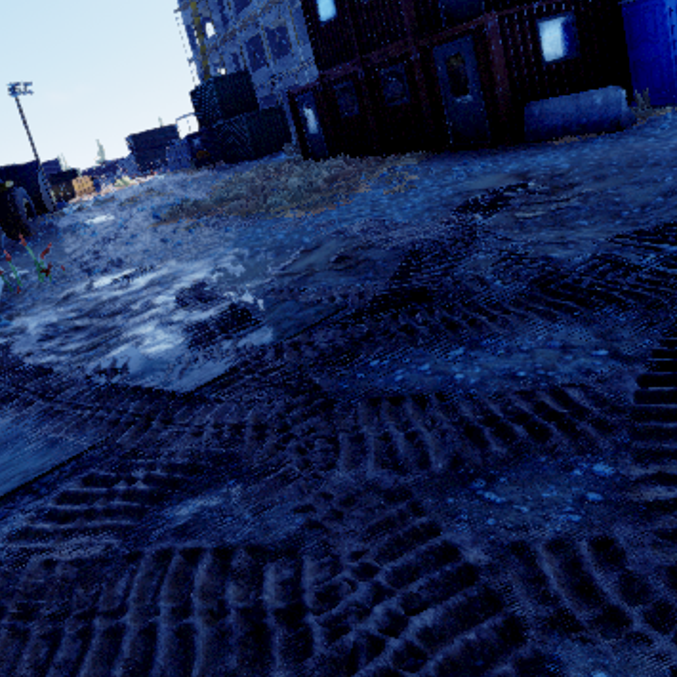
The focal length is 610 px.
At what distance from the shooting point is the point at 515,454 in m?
3.20

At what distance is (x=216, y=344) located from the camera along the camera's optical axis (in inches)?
212

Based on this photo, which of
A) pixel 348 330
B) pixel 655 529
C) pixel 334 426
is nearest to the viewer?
pixel 655 529

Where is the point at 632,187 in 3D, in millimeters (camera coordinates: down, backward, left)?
(-1805, -7348, -3385)

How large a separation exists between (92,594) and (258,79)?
42468 millimetres

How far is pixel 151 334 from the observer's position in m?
6.14

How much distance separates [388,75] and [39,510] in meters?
13.9

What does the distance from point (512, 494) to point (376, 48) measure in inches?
565

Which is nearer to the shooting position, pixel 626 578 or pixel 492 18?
pixel 626 578

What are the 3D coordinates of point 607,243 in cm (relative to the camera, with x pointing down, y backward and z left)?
(-89, -566, -236)

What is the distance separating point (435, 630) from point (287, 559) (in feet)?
2.44

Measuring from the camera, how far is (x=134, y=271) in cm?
941

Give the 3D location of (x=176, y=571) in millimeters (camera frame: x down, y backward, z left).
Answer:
(978, -2711, 710)

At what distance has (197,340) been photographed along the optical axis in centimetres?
561

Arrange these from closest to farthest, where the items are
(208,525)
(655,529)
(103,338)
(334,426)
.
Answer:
(655,529)
(208,525)
(334,426)
(103,338)

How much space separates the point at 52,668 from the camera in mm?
2352

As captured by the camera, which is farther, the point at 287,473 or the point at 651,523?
the point at 287,473

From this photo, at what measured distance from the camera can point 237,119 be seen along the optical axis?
104ft

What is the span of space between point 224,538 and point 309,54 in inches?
1368

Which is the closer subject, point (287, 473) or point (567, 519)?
point (567, 519)

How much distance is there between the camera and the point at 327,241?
820cm

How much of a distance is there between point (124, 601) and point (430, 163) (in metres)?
11.9

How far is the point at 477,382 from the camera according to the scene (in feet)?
12.8
